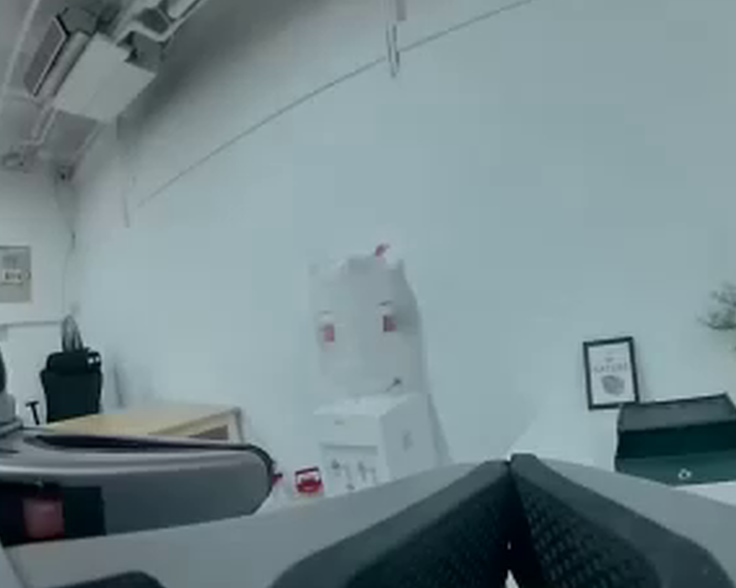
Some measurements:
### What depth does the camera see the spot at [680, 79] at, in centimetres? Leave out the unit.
79.6

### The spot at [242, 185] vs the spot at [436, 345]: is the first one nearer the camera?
nope

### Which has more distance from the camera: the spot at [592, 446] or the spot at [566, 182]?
spot at [566, 182]

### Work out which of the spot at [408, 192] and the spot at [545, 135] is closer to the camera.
spot at [545, 135]

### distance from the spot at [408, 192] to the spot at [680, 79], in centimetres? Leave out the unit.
100.7

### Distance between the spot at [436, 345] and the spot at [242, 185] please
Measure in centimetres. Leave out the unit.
139.2

